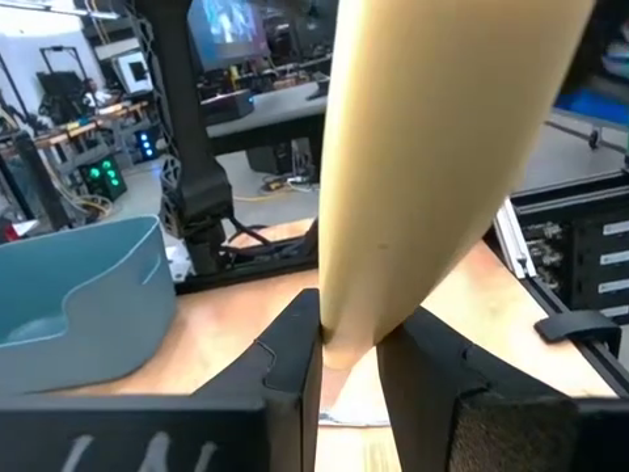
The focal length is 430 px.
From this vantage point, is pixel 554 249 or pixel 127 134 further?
pixel 127 134

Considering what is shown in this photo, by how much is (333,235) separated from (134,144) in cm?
584.8

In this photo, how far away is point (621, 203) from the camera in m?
0.535

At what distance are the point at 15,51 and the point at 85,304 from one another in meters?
5.462

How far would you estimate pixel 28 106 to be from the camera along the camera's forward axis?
4.611m

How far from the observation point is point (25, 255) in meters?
0.563

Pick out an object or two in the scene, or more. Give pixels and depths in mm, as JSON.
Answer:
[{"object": "yellow-handled utensil", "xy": [416, 156], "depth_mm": 52}, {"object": "yellow handle", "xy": [347, 321], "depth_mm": 83}]

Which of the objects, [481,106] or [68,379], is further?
[68,379]

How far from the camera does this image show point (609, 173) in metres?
0.585

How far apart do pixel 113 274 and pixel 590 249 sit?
0.576 meters

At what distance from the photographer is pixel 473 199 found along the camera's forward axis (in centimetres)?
5.7

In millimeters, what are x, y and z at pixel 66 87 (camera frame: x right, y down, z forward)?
(-2775, -1662, 4709)

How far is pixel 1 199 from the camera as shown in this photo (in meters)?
4.132

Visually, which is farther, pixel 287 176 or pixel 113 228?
pixel 287 176

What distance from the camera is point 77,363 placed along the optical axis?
1.392 feet

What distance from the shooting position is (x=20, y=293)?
0.572m

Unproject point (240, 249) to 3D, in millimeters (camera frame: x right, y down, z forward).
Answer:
(-105, 20, 605)

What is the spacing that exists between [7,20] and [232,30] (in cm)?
550.6
